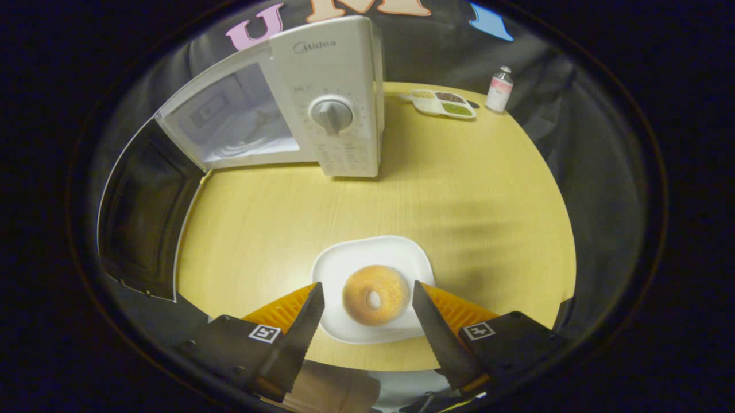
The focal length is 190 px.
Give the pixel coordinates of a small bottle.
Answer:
[499, 89]

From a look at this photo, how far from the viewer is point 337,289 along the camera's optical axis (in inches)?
7.88

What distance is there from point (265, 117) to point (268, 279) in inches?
15.17

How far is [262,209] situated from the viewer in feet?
0.877

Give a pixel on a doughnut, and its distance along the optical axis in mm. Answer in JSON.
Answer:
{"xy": [376, 295], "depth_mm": 189}

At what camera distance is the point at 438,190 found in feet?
0.821

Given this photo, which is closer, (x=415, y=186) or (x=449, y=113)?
(x=415, y=186)

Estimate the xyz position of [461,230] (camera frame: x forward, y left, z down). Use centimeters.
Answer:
(22.0, -12.5, 2.9)

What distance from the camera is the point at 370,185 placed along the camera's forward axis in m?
0.266

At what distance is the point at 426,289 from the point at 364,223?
0.134 m

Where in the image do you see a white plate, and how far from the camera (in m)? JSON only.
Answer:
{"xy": [356, 258], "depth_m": 0.216}

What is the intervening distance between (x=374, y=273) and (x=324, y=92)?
22.0cm

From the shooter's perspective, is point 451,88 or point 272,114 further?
point 451,88

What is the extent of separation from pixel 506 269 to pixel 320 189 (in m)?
0.307

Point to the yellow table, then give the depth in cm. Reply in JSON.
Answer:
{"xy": [459, 189], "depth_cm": 24.8}

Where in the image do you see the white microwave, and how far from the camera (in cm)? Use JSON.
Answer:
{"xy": [339, 97], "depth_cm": 13.6}

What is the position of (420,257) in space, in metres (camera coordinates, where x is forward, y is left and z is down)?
(0.207, -0.063, 0.062)

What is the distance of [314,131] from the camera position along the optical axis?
0.591ft

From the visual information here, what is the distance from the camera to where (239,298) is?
0.200 meters

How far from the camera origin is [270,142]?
277 mm

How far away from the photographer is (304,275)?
0.213 metres

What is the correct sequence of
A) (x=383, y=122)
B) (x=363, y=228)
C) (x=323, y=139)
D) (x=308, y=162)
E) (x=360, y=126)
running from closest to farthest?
(x=360, y=126)
(x=323, y=139)
(x=363, y=228)
(x=383, y=122)
(x=308, y=162)
